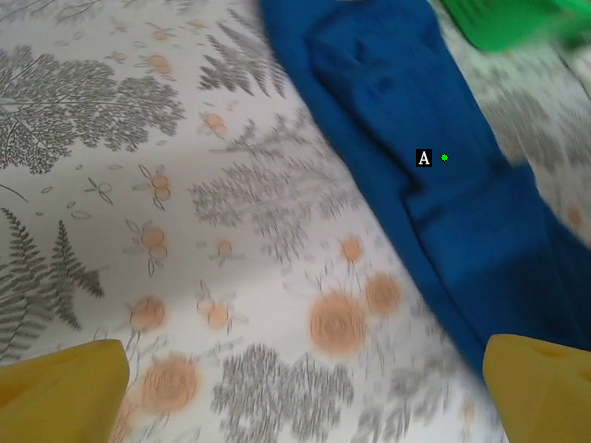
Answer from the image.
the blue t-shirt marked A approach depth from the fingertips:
20.9 centimeters.
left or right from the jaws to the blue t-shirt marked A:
Right.
